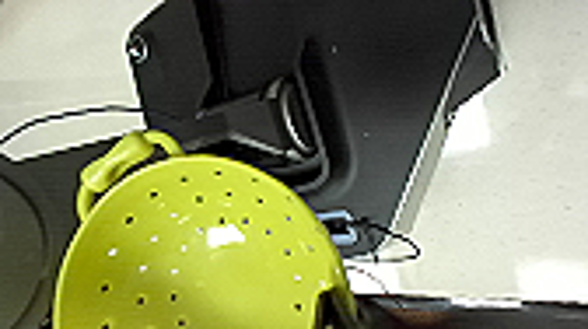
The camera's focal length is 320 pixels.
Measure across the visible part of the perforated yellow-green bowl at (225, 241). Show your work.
Real size ~ 11.2 cm
Endpoints: (75, 241), (327, 241)
Apparent size = 327 - 75 = 252 px
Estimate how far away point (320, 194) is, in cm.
48.1
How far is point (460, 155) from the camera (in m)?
0.688
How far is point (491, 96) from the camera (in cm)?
63.8
